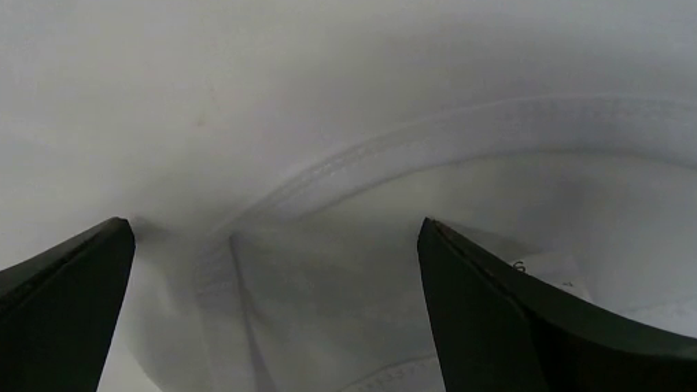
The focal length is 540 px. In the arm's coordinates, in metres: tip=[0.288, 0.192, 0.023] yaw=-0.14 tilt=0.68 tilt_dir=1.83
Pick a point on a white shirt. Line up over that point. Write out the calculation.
White shirt: at (310, 372)
Where the gripper would land: (289, 219)
Gap right in the image ≈ 0.008 m
Gap up in the image ≈ -0.053 m
Image right, in the arm's axes = (cos(yaw), sin(yaw)) = (cos(-0.14), sin(-0.14)) = (0.990, -0.140)
Image up, in the arm's axes = (-sin(yaw), cos(yaw)) = (0.140, 0.990)
Move = gap right × image right + gap up × image up = 0.008 × (0.990, -0.140) + (-0.053) × (0.140, 0.990) = (0.000, -0.054) m
New position = tip + move = (0.288, 0.192) + (0.000, -0.054) = (0.288, 0.138) m
Distance to move = √(0.000² + (-0.054)²) = 0.054 m
Lined up to begin with (within 0.02 m)? 0.054 ≥ 0.02, so no
